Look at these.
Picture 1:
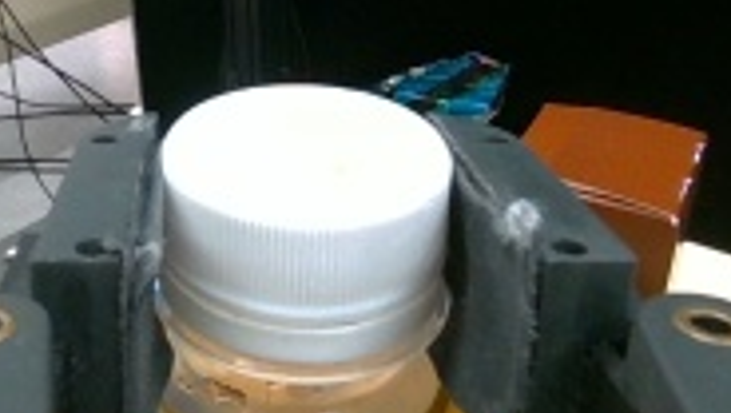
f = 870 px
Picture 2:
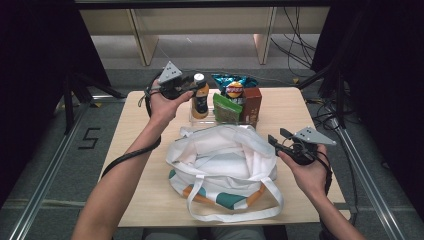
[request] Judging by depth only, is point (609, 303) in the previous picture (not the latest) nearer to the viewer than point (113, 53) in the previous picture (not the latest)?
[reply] yep
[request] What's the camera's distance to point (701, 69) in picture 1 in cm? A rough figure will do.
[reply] 114
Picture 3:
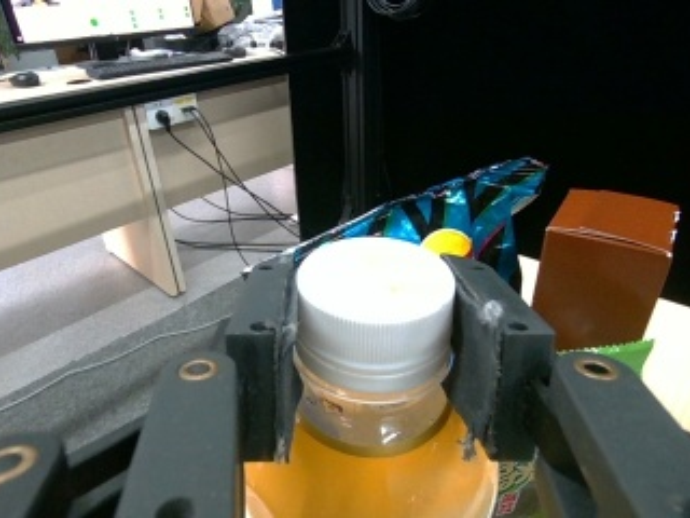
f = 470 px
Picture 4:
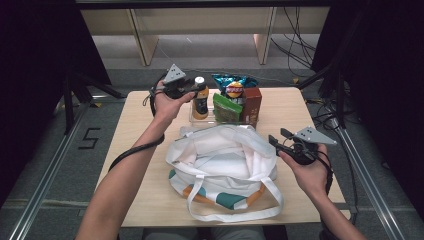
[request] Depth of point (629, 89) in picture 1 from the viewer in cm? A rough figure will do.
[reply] 119
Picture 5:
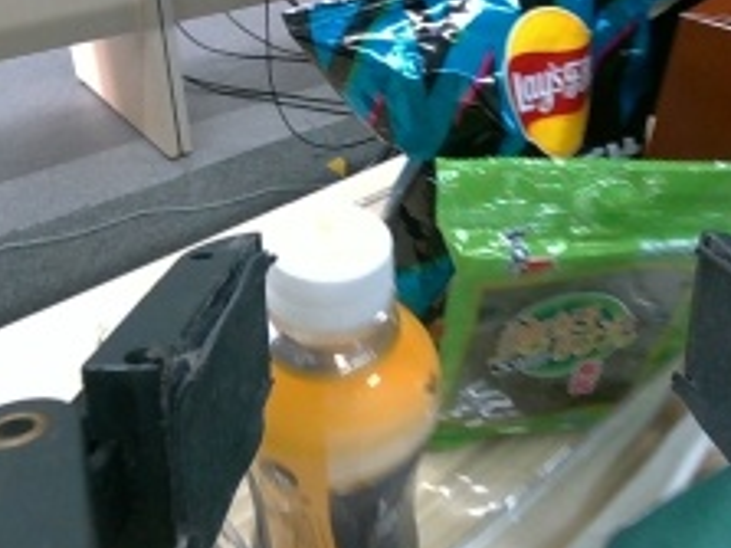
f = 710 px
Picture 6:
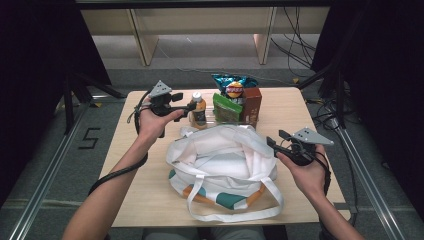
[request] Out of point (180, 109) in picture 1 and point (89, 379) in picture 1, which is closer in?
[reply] point (89, 379) in picture 1
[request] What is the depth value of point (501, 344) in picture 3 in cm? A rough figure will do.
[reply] 7
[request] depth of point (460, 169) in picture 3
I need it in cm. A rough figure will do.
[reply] 125
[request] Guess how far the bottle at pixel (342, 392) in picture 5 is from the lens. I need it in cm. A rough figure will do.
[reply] 18
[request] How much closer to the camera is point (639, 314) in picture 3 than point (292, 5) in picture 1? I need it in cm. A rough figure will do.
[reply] 120
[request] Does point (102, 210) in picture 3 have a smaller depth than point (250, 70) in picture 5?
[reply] yep
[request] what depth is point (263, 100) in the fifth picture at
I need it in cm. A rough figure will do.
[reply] 194
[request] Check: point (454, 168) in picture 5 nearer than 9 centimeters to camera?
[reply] nope
